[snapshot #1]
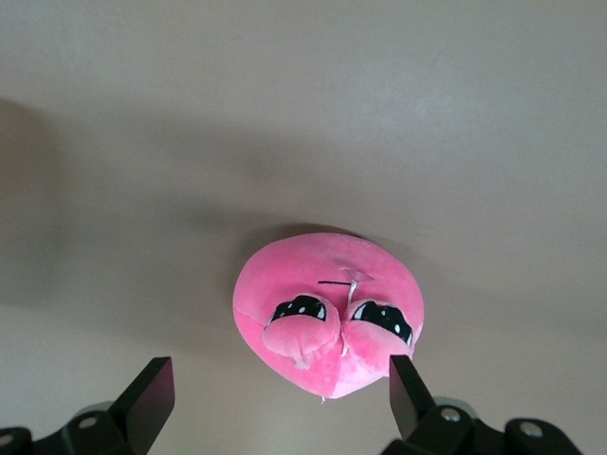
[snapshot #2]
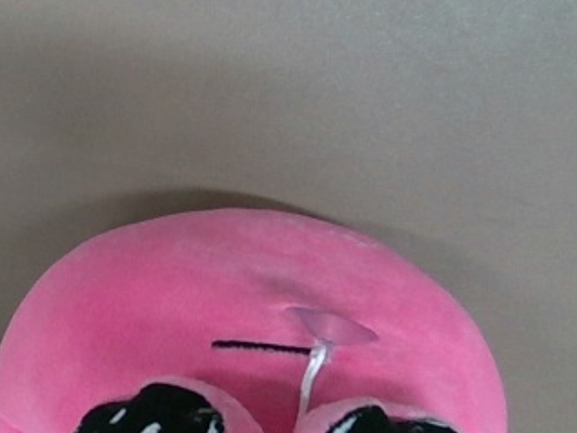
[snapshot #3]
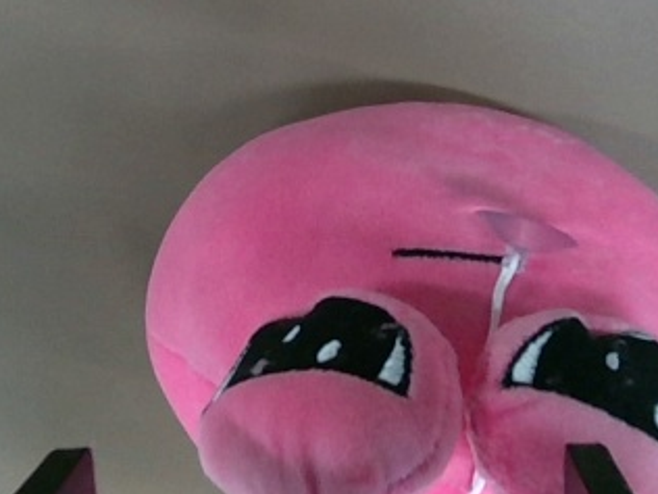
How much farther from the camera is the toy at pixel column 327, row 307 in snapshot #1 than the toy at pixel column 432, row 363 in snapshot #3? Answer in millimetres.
85 millimeters
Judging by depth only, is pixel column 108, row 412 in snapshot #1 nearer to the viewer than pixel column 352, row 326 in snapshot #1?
Yes
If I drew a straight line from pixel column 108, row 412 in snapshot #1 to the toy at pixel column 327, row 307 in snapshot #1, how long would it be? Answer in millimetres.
174 millimeters
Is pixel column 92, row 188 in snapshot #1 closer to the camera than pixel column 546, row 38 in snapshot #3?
No
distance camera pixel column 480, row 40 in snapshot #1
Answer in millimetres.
348 millimeters
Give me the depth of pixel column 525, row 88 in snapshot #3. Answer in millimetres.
297 millimeters
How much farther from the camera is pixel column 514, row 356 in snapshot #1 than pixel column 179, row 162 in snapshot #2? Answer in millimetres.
150 millimeters
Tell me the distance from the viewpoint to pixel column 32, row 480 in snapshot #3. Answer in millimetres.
143 millimeters
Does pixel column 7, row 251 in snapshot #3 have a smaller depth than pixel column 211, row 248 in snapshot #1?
Yes
